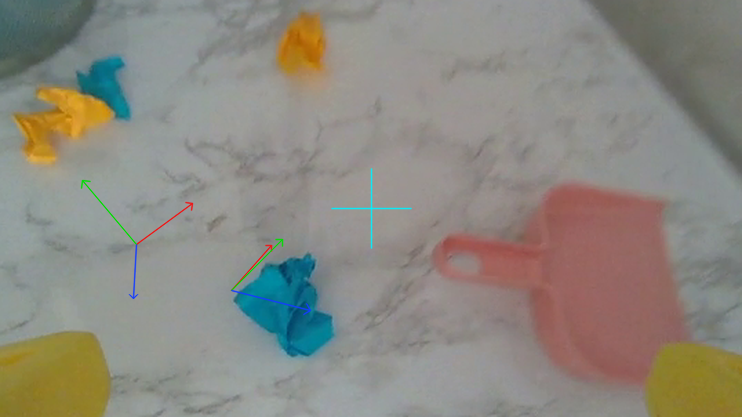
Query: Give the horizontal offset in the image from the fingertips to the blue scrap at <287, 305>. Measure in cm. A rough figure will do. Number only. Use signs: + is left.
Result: 5
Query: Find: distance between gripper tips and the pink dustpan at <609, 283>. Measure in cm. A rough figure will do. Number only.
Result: 33
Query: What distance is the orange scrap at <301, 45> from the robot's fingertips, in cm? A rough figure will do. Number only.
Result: 34
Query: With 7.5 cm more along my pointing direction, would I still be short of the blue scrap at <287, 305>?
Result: Yes.
